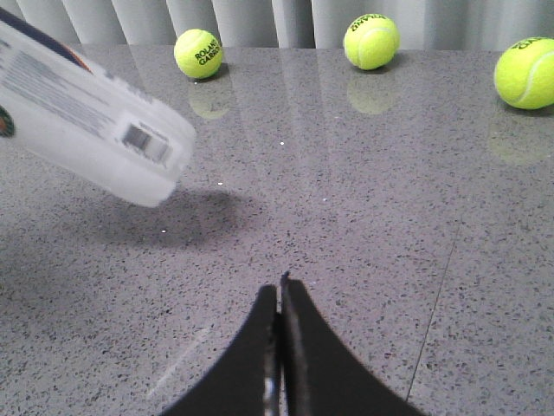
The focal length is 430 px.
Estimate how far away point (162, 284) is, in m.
0.321
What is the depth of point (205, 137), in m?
0.488
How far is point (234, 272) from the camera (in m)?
0.319
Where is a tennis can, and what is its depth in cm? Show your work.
Pixel: (87, 130)
Endpoints: (50, 161), (104, 70)
Apparent size = sqrt((104 - 50)**2 + (161 - 70)**2) = 106 px
Real size ~ 6.9 cm
Depth = focal length * real size / apparent size = 430 * 6.9 / 106 = 28.0 cm
